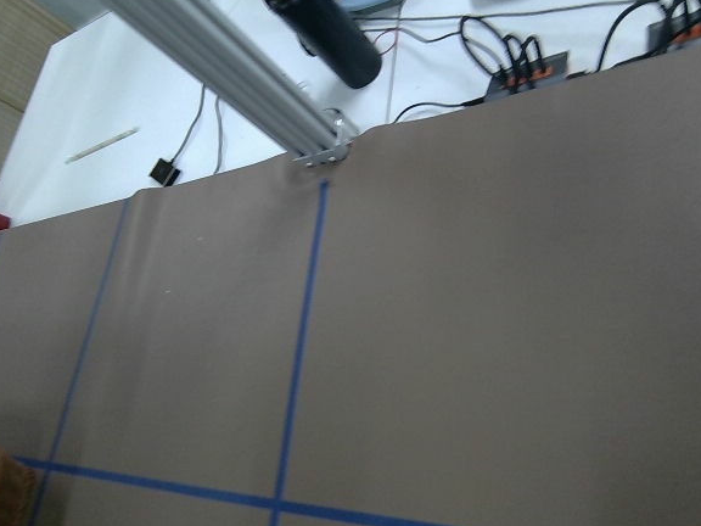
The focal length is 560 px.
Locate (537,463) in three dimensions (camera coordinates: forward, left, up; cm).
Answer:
(42.1, -14.0, -15.0)

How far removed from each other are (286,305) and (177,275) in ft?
0.540

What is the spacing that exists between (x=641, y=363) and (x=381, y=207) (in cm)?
27.7

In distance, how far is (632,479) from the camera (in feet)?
1.283

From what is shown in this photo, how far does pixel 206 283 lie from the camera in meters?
0.638

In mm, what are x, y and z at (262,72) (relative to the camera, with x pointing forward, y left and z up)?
(505, 80, 172)

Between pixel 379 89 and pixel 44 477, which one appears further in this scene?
pixel 379 89

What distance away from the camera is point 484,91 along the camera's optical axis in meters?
0.675

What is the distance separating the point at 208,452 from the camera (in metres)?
0.548

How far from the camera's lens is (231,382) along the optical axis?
568 mm

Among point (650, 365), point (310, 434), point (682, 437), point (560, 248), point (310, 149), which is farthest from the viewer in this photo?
point (310, 149)

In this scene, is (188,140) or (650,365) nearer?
(650,365)

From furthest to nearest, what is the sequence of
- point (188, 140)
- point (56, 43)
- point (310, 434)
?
point (56, 43)
point (188, 140)
point (310, 434)

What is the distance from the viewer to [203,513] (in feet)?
1.718

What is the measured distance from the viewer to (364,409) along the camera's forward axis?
496mm

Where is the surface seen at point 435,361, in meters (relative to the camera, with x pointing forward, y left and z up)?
(0.486, -0.073, -0.085)

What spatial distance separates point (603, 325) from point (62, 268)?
2.202 feet

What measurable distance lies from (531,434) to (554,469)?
0.095 ft

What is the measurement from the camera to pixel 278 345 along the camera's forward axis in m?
0.562

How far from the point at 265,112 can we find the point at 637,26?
0.433 m

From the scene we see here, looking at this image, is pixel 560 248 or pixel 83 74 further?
pixel 83 74

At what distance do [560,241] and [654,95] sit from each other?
0.525ft

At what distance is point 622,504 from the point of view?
0.388 m
